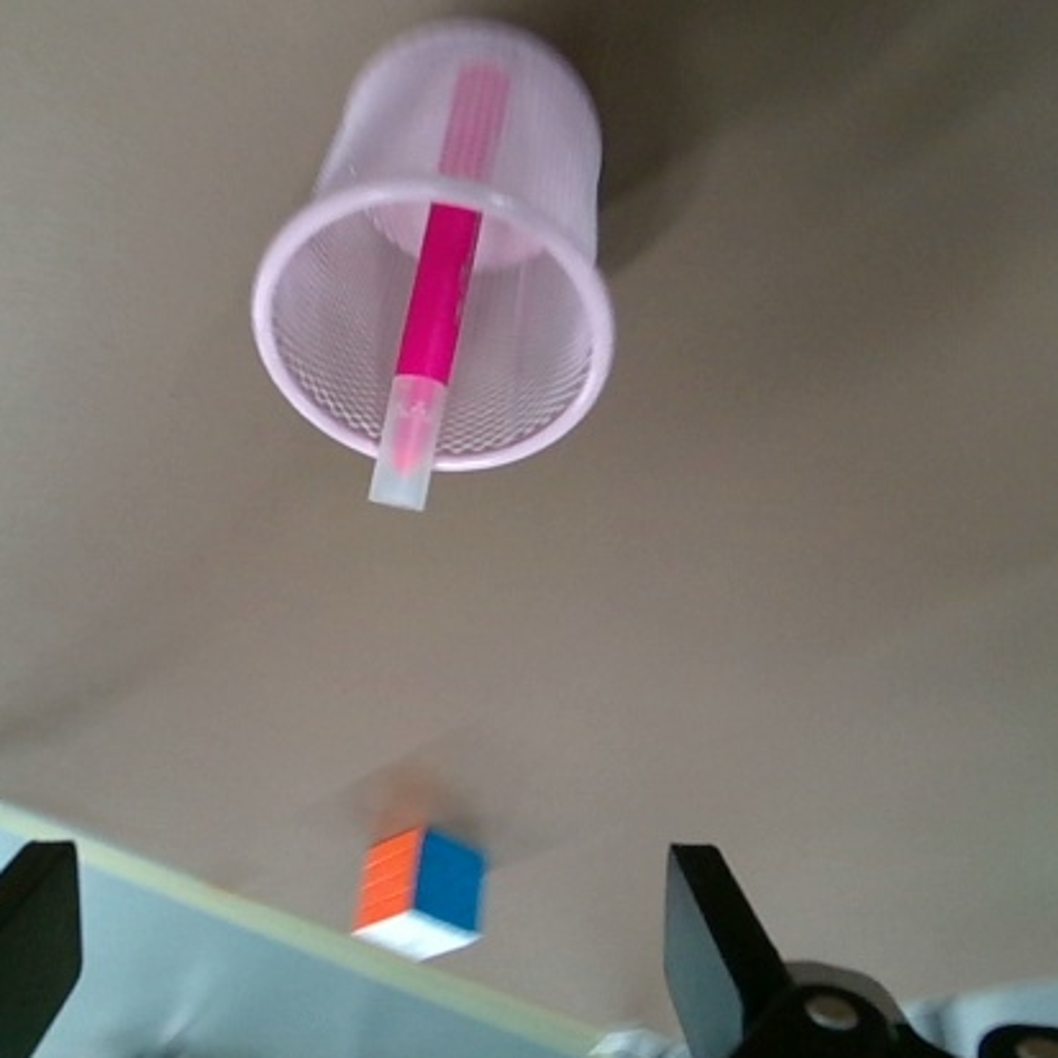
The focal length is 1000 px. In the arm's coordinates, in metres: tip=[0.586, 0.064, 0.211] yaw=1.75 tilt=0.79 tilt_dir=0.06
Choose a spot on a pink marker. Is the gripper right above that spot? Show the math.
Pink marker: at (441, 288)
Going straight down, the gripper lands at: (466, 276)
Offset right in the image ~ -0.006 m
Offset up in the image ~ -0.002 m
Image right, in the arm's axes = (cos(yaw), sin(yaw)) = (cos(1.75), sin(1.75)) = (-0.178, 0.984)
Image up, in the arm's axes = (-sin(yaw), cos(yaw)) = (-0.984, -0.178)
Move = offset right * image right + offset up * image up = -0.006 * (-0.178, 0.984) + (-0.002) * (-0.984, -0.178) = (0.003, -0.006) m
Target = tip + move = (0.586, 0.064) + (0.003, -0.006) = (0.589, 0.058) m
Length of the move = sqrt(0.003**2 + (-0.006)**2) = 0.007 m
Lined up (within 0.02 m)? 0.007 < 0.02, so yes
